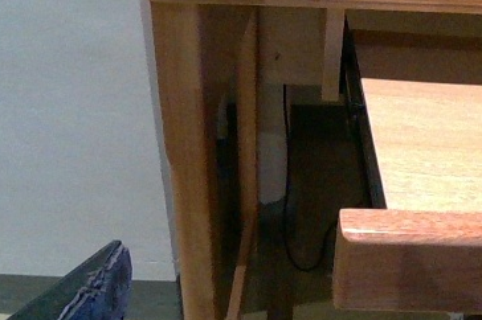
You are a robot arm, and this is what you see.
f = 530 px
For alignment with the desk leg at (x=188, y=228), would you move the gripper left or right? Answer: left
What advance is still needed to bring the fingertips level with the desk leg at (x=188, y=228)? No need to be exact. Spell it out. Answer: thirty-two centimetres
